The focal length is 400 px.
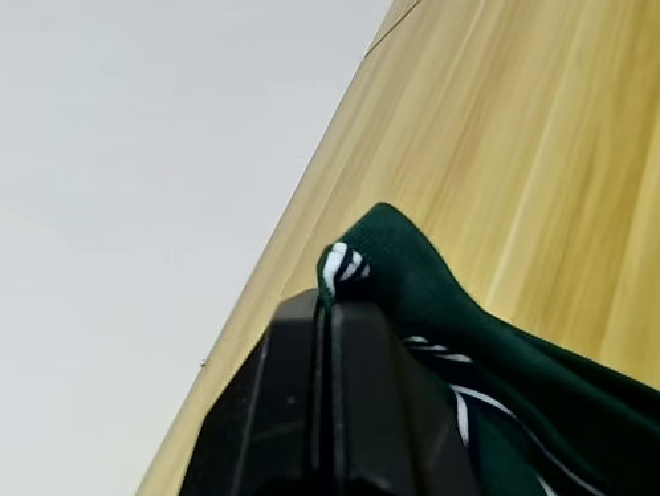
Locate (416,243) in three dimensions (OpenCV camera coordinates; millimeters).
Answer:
(21, -1, 98)

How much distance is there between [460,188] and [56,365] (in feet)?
2.408

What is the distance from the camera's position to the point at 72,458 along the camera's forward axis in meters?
0.701

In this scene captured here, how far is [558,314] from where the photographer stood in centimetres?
25.8

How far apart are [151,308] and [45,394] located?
22.3cm

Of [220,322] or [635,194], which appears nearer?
[635,194]

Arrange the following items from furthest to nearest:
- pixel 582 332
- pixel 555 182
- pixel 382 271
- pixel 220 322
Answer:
1. pixel 220 322
2. pixel 555 182
3. pixel 582 332
4. pixel 382 271

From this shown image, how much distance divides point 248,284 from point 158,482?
15.26 inches

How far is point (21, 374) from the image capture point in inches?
26.38

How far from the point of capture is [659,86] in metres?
0.291

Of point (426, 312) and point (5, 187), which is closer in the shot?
point (426, 312)

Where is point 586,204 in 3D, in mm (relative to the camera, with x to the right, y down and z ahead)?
(178, -30, 286)

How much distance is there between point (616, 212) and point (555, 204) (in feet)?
0.145

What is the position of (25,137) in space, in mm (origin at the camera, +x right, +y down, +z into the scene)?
(-537, -195, 696)

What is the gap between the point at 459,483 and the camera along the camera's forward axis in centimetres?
5.4

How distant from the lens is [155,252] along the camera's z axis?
0.790 metres

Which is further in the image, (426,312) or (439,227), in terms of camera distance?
(439,227)

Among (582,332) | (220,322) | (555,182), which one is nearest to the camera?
(582,332)

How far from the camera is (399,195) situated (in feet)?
1.620

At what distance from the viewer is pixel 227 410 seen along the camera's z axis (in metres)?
0.061

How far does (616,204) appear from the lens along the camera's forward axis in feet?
0.880

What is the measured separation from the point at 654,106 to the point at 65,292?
839mm

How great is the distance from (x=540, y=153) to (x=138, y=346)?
744mm
